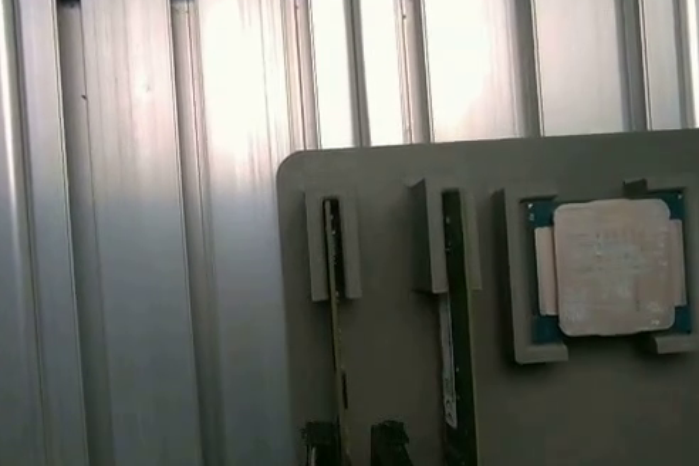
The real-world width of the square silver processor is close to 1.6 inches.
